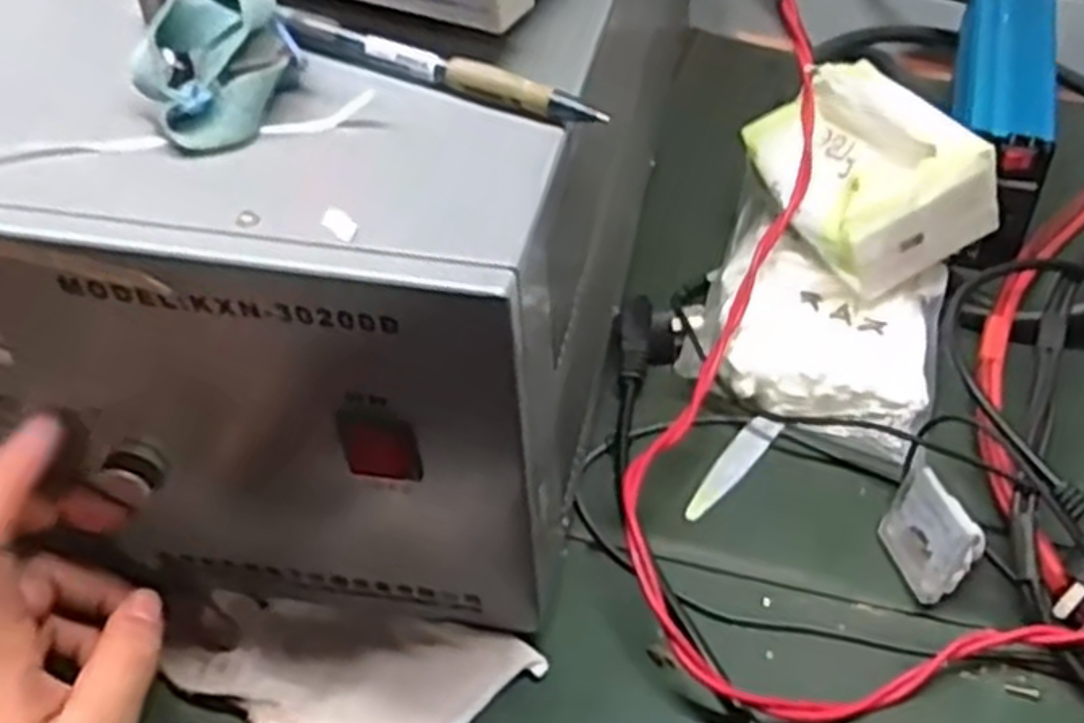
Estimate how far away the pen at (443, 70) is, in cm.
35.7
